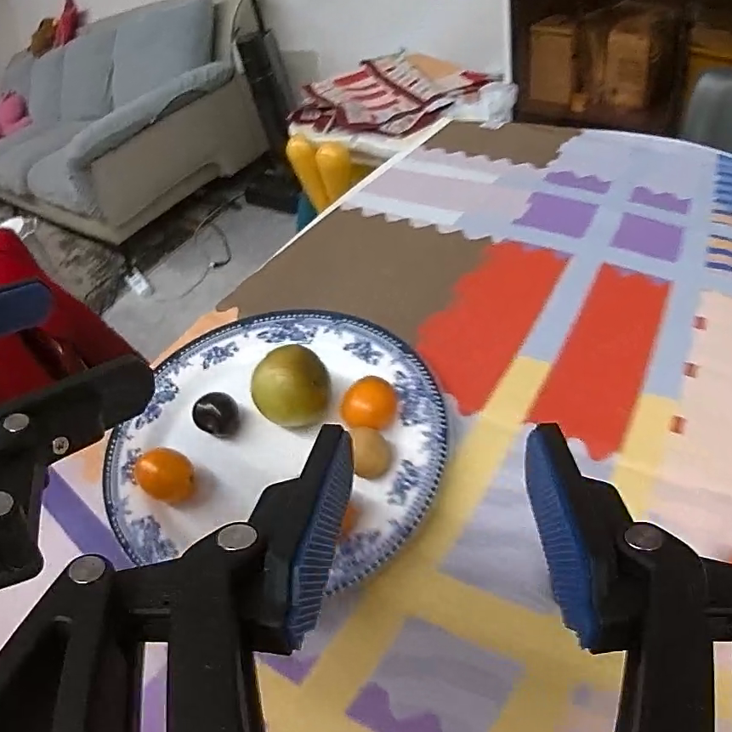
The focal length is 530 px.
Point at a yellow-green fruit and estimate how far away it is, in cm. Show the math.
Location: (292, 385)
Endpoints: (290, 344), (290, 427)
Apparent size = 427 - 344 = 83 px
Actual size ≈ 4.7 cm
Depth = focal length · actual size / apparent size = 530 · 4.7 / 83 = 30.0 cm
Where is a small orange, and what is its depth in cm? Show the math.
Location: (371, 400)
Endpoints: (342, 400), (397, 404)
Apparent size = √((397 - 342)² + (404 - 400)²) = 55 px
Actual size ≈ 3.1 cm
Depth = focal length · actual size / apparent size = 530 · 3.1 / 55 = 29.9 cm
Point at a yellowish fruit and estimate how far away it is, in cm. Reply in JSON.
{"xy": [371, 450], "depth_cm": 26.9}
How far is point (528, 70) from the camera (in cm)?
125.1
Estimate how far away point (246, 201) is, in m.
2.069
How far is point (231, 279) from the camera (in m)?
1.665
